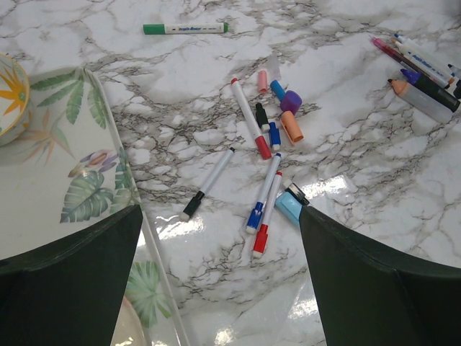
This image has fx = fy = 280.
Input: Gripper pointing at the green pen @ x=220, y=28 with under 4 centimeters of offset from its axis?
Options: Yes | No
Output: No
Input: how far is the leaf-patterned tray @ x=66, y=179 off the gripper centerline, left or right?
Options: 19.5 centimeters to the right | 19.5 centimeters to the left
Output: 19.5 centimeters to the left
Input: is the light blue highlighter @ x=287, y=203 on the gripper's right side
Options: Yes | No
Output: Yes
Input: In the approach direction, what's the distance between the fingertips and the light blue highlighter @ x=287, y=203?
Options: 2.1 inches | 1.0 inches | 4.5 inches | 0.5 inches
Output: 4.5 inches
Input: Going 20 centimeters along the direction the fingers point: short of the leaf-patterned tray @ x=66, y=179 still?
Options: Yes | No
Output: No
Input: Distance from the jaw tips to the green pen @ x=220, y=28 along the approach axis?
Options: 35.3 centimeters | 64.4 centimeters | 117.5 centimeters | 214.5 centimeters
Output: 35.3 centimeters
